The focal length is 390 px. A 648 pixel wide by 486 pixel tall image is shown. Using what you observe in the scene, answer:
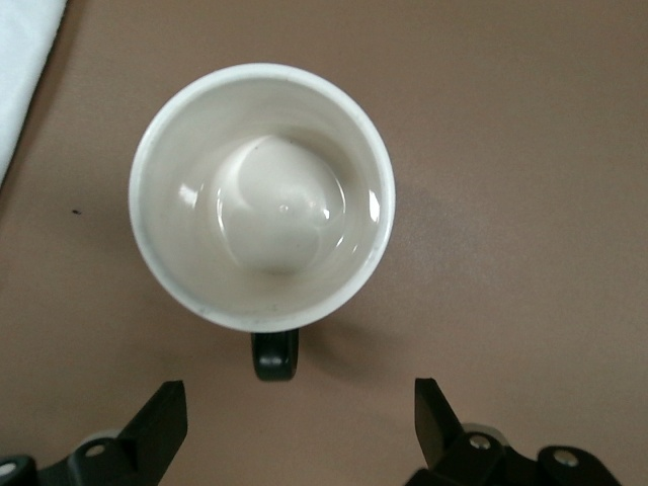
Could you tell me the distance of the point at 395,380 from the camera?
22.2 centimetres

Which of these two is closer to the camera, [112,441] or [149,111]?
[112,441]

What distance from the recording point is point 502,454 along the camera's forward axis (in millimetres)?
100

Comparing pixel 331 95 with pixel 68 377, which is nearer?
pixel 331 95

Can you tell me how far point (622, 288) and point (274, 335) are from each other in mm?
200

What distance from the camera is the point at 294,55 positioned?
218 mm

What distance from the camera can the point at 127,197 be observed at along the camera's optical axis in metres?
0.22

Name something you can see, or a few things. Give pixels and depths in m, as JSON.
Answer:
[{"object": "white mug", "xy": [261, 192], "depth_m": 0.216}, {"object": "cloth", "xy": [26, 61], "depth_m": 0.210}]

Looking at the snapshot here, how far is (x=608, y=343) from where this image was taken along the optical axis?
0.22m

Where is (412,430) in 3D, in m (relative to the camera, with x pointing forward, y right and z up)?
(0.223, 0.049, -0.107)

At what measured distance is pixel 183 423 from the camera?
148mm

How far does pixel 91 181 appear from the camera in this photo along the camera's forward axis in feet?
0.71

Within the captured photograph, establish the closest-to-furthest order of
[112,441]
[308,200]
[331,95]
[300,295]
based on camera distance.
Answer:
[112,441], [331,95], [300,295], [308,200]

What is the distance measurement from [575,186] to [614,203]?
24mm

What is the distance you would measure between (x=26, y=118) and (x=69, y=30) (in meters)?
0.05

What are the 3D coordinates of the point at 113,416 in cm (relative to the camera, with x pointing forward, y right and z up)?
(22.0, -12.1, -9.8)

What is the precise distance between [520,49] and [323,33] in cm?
11.2

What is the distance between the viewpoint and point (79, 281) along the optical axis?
0.718ft
